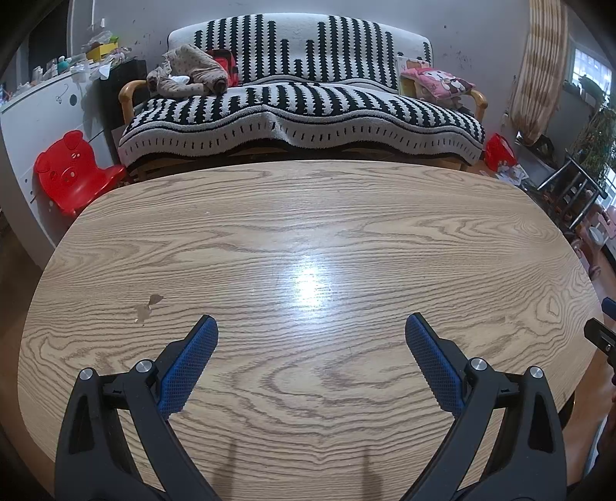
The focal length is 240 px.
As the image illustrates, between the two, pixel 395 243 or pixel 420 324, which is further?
pixel 395 243

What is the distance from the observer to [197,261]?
257 millimetres

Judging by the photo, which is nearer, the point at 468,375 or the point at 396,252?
the point at 468,375

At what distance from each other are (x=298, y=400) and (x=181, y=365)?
0.424ft

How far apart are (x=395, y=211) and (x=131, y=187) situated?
49.8cm

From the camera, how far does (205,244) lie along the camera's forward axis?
27.5 centimetres

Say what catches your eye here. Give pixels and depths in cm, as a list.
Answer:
- bare wooden desk [308,239]: 28.9 cm

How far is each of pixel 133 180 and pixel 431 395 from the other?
3.638 feet

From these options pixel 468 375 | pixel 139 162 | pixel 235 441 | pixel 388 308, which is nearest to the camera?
pixel 468 375

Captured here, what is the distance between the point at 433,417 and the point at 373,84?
1.408 m

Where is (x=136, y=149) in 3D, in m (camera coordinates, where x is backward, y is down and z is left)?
(-0.670, -0.387, 0.666)

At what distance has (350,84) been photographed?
3.387ft

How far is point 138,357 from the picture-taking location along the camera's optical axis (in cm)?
17.1

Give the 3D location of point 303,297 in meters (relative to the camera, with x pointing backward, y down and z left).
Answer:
(-0.234, 0.047, 0.006)

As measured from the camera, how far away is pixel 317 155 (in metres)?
0.831

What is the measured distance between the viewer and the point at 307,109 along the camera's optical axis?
2.365 ft

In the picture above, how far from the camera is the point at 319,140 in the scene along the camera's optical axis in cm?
78.8

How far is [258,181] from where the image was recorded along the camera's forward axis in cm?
37.4
